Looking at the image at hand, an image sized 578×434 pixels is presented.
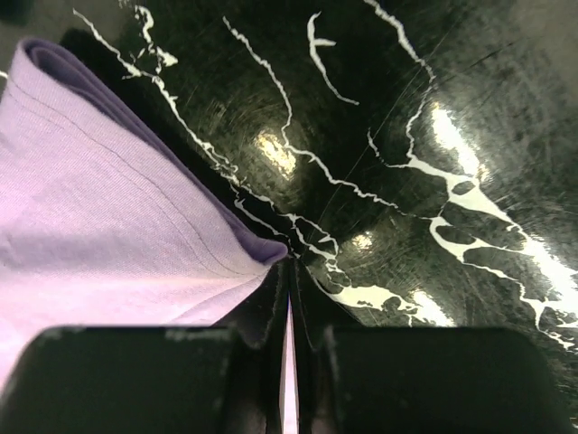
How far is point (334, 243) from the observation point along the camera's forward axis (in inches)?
5.52

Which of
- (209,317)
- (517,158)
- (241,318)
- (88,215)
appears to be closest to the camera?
(241,318)

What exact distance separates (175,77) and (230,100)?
1.9cm

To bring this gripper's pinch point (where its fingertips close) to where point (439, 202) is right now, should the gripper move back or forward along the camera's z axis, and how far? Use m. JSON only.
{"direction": "back", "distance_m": 0.028}

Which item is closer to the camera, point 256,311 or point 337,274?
point 256,311

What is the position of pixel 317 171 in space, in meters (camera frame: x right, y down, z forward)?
(0.009, -0.017, 0.123)

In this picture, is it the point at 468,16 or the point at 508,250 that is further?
the point at 508,250

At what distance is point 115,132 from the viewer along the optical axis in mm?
123

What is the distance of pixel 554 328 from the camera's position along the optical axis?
143 millimetres

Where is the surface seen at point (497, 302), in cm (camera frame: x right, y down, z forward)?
(8.2, 3.3, 14.1)

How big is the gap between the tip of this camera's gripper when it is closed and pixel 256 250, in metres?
0.016

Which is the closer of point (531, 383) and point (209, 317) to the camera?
point (531, 383)

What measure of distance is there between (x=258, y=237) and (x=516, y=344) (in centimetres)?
11.8

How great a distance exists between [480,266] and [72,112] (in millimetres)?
157

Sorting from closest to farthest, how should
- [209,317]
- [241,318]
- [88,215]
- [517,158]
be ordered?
[241,318] → [517,158] → [88,215] → [209,317]

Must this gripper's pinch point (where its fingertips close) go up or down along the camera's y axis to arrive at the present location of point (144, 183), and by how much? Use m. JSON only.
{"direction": "up", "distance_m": 0.034}

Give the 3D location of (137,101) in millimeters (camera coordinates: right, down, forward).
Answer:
(-54, -41, 121)

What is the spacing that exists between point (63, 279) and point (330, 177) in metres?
0.142

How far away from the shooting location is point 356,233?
13.5 centimetres

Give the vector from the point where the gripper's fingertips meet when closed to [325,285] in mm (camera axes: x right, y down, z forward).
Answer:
(16, 9, 5)

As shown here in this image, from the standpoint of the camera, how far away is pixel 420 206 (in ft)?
0.404

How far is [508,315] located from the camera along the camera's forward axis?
14.4 centimetres

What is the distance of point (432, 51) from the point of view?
95mm

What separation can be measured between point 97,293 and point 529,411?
0.621 feet

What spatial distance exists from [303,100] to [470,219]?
0.229ft

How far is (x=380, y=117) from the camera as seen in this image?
0.108 metres

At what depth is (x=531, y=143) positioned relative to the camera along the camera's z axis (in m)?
0.104
